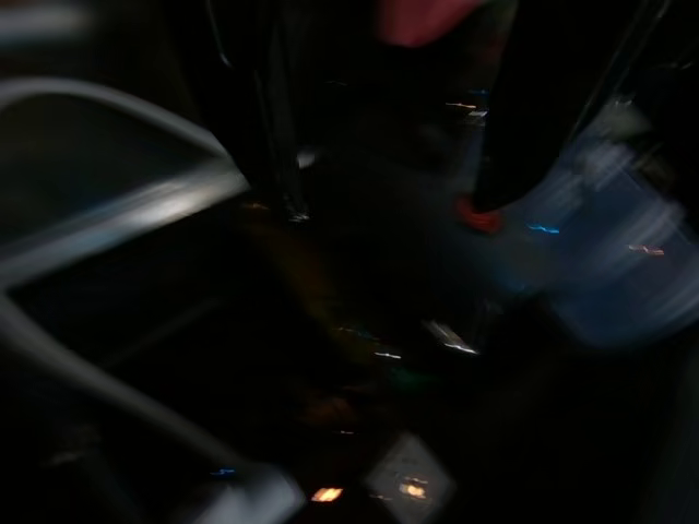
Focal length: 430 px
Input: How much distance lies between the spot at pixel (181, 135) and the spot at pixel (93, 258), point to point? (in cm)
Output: 13 centimeters
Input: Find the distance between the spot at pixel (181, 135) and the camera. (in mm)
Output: 391 millimeters
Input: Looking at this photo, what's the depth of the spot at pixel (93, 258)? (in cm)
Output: 36 centimeters
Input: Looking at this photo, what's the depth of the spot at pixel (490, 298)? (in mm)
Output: 406 millimeters
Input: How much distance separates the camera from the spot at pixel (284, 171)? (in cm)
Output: 9 centimeters
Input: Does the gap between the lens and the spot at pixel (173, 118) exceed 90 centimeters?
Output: No
